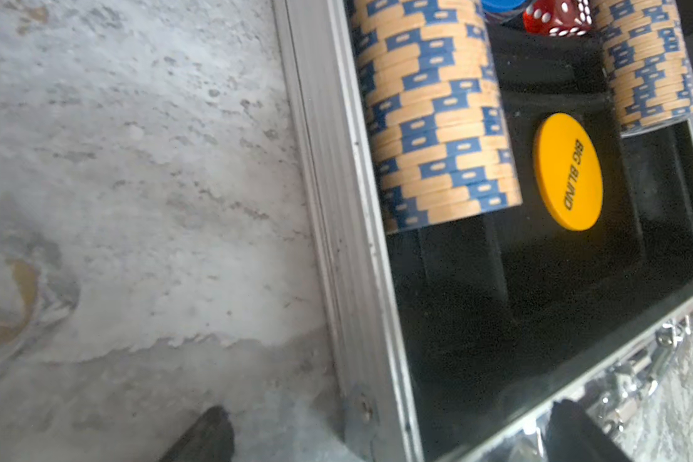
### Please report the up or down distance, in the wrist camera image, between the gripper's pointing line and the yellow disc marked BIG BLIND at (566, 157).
Around 2.0 cm up, I think.

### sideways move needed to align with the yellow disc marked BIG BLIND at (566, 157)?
7.0 cm to the right.

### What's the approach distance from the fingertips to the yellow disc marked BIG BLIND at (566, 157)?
About 9.3 cm.

